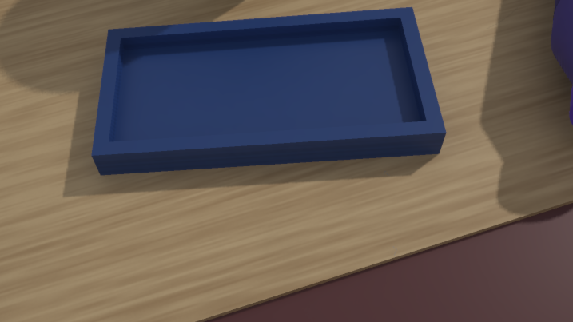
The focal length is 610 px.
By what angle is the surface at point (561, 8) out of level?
78°
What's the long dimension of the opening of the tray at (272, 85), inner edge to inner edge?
13.7 centimeters
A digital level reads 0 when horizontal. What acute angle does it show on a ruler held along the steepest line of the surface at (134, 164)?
90°
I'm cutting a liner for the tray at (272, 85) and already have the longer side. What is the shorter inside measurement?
6.5 centimeters
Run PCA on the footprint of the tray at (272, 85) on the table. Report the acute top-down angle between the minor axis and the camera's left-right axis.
87°
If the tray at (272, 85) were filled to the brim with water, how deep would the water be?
0.8 centimeters
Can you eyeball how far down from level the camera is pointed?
54°
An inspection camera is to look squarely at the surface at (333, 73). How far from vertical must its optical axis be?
0°
